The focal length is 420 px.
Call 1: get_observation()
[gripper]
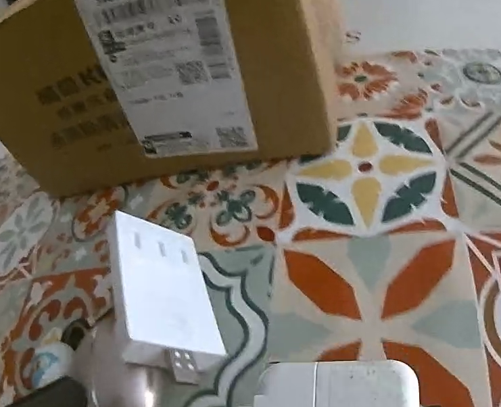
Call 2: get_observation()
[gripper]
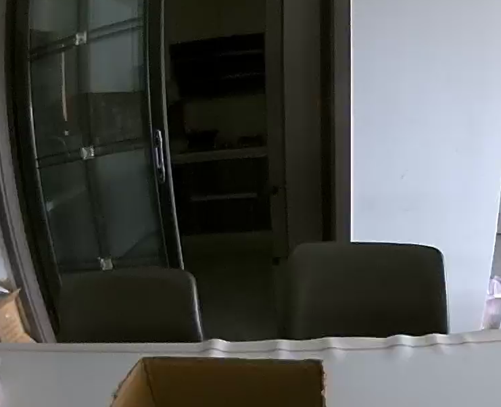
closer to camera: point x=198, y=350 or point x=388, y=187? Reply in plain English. Point x=198, y=350, by the look of it.
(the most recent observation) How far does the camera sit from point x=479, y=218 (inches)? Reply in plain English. Approximately 58.6 inches.
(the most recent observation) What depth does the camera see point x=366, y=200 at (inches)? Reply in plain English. 60.2 inches.
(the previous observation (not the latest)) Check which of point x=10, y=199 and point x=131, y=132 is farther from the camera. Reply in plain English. Point x=10, y=199 is more distant.
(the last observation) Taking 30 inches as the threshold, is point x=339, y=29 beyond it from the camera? yep
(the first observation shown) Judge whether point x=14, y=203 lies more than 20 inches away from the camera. nope
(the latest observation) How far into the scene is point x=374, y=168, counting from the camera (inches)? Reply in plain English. Roughly 58.9 inches from the viewpoint.
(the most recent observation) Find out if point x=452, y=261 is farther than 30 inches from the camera yep
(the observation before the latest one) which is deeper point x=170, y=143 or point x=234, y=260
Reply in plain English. Point x=170, y=143, by depth.
